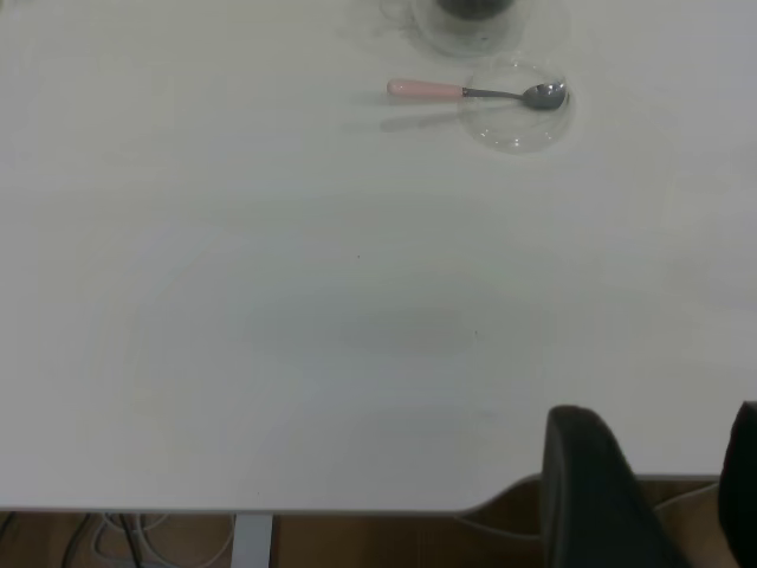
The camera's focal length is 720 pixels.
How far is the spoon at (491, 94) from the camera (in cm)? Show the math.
Physical size ~ 14.0 cm
Endpoints: (388, 92), (565, 96)
Size in pixels = sqrt((565 - 388)**2 + (96 - 92)**2) = 177 px
Distance from the camera = focal length * physical size / size in pixels = 720 * 14.0 / 177 = 56.9 cm
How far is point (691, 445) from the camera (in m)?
0.461
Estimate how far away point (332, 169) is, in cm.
55.4
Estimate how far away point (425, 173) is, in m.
0.550
